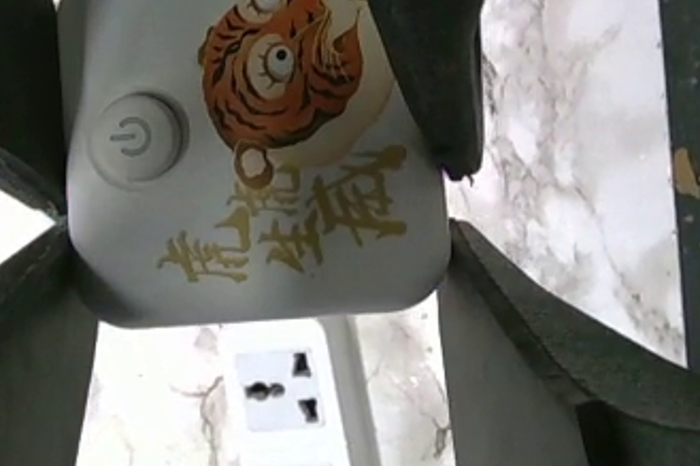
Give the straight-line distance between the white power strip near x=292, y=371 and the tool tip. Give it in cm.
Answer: 21 centimetres.
